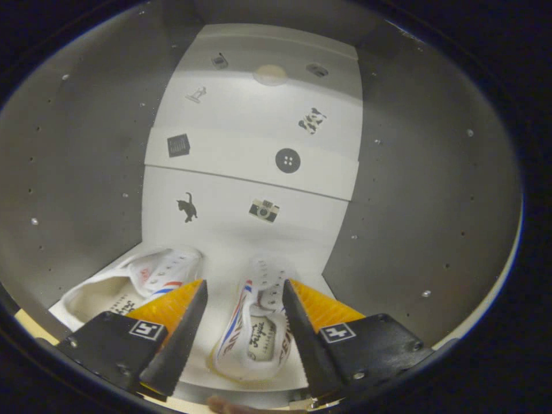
Guess how far the white shelf at (251,164) is from the lens. A rough figure will do. -> The white shelf at (251,164) has a depth from the camera of 25 cm.
Please determine how far apart the white shelf at (251,164) and pixel (398,186) are. A rough figure will do. -> The Euclidean distance from the white shelf at (251,164) to pixel (398,186) measures 20 cm.
What distance separates pixel (398,186) from the camera? A rough figure will do. -> Relative to the camera, pixel (398,186) sits at a depth of 18 cm.
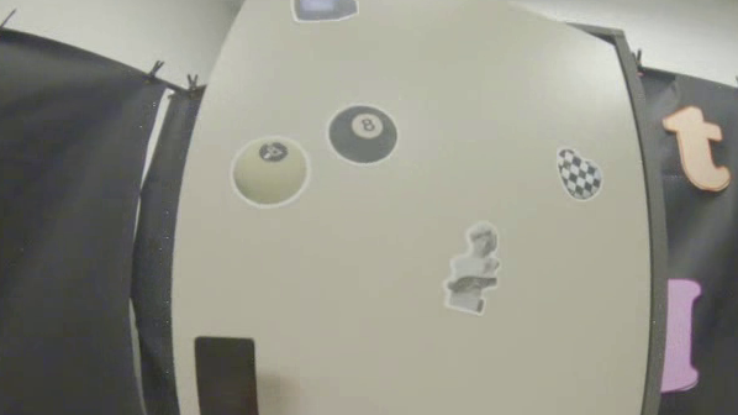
Guess how far pixel (117,413) is from the lens. A rough figure will do. -> Pixel (117,413) has a depth from the camera of 76 cm.
Please determine how far apart pixel (729,92) and pixel (711,387) are. A rough figure will do. -> The Euclidean distance from pixel (729,92) to pixel (711,387) measures 96 cm.
What distance separates pixel (168,130) from the camera? A rough figure will do. -> Relative to the camera, pixel (168,130) sits at a depth of 115 cm.
